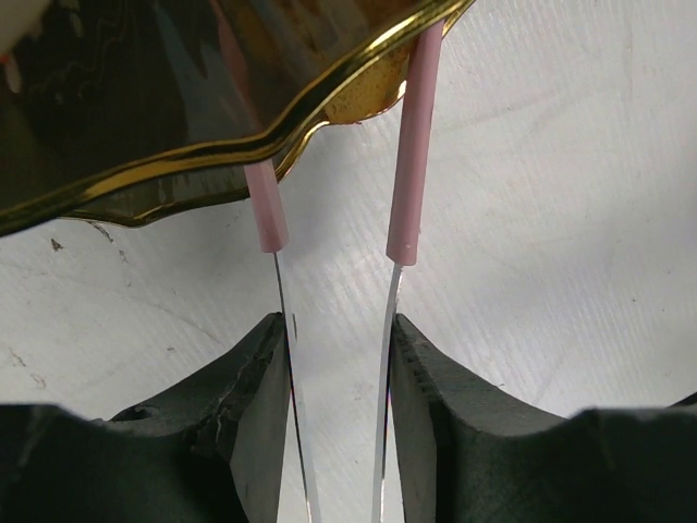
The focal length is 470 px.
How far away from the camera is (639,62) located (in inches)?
7.60

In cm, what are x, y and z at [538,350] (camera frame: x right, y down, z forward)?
(9.3, 4.4, 23.2)

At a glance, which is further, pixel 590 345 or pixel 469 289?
pixel 590 345

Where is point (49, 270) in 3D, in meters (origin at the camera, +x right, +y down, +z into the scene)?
(-0.114, 0.004, 0.179)

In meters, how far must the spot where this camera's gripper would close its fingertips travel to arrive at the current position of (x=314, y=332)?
0.06

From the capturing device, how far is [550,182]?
0.20m

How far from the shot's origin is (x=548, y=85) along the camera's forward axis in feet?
0.62

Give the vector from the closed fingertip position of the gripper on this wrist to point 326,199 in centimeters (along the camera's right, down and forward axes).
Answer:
(-0.6, -4.5, 4.0)

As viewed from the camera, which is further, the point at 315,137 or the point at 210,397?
the point at 315,137

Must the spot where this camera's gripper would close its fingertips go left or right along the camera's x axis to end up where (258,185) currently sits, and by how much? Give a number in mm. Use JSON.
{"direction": "left", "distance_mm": 22}

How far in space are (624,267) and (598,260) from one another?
0.051 feet

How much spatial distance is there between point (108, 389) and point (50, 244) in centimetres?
6.6

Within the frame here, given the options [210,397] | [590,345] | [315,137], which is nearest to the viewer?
[210,397]

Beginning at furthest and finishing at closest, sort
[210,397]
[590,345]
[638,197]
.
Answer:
[590,345]
[638,197]
[210,397]

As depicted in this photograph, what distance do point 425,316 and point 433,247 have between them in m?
0.03

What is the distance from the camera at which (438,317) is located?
0.707ft

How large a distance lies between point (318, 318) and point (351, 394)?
4.3cm

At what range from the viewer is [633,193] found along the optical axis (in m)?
0.21

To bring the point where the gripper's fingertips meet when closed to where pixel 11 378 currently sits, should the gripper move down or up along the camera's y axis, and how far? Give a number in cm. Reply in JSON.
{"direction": "down", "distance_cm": 2.8}

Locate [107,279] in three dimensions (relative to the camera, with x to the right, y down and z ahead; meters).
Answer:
(-0.095, 0.007, 0.184)

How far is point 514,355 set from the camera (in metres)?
0.23

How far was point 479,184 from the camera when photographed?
0.20 meters

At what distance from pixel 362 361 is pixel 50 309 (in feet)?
0.43

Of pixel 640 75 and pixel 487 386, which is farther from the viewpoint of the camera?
pixel 640 75

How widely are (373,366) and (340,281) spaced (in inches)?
1.80

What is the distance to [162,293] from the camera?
189 mm

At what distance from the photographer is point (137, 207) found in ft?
0.46
